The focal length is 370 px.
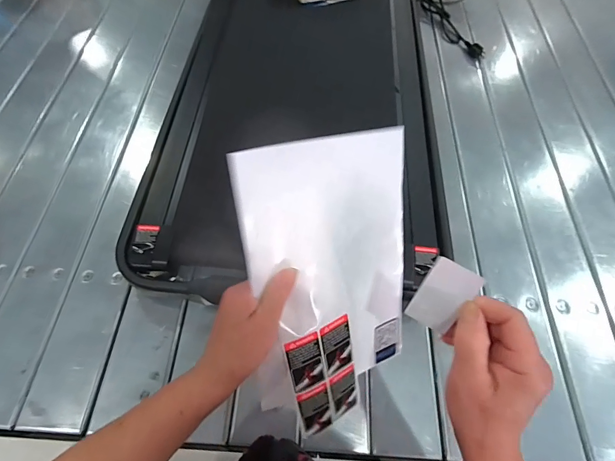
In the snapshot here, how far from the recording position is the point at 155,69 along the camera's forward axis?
3.003 ft

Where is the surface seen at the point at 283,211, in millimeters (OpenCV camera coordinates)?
(-21, -17, 311)

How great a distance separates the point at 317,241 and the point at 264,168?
3.52 inches

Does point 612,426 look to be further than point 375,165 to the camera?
Yes

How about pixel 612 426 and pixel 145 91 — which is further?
pixel 145 91

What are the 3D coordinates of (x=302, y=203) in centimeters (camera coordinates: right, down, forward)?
(-0.5, -2.4, 31.8)

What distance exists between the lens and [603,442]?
558mm

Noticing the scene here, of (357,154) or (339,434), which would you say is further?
(339,434)

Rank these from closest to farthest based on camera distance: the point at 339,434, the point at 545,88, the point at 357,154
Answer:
the point at 357,154
the point at 339,434
the point at 545,88

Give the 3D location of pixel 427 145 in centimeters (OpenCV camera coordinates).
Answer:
(23.5, -16.8, 71.1)

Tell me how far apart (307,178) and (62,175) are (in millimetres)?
668

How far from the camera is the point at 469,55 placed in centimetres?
95.9

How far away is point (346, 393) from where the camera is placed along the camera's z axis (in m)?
0.41

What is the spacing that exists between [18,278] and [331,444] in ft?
1.90

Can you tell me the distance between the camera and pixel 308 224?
32.9 centimetres

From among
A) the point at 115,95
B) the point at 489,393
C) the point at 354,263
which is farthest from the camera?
the point at 115,95

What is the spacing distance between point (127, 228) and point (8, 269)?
8.58 inches

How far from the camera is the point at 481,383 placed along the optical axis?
24.7 cm

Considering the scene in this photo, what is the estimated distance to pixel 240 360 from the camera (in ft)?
1.00

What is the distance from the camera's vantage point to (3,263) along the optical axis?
0.62 m

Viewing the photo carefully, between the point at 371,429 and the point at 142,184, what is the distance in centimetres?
54.9

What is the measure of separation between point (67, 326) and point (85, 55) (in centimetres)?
72.5

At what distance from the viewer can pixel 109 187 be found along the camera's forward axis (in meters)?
0.73
